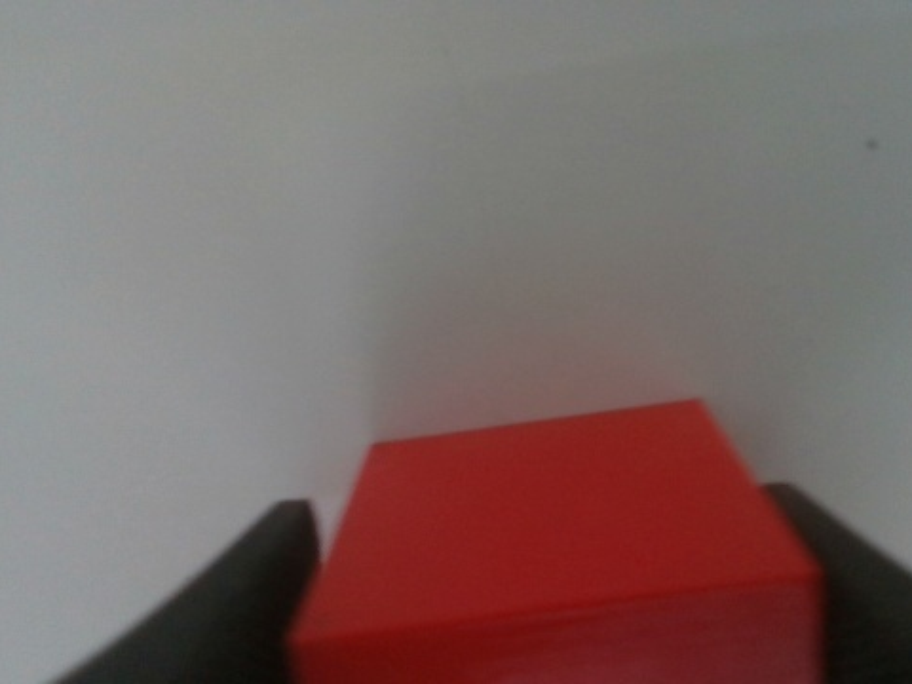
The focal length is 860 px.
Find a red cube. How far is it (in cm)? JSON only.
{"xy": [570, 550], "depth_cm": 9.9}
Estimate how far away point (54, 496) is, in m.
0.138
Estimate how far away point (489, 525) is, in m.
0.106
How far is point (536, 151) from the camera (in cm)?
12.6
